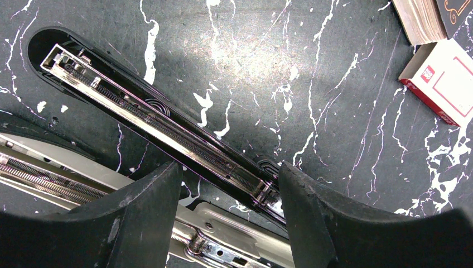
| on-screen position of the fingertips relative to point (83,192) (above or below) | Above |
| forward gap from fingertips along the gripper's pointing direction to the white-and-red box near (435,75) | 5.9 centimetres |
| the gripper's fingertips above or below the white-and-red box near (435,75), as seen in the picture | Below |
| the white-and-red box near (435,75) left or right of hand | Right |
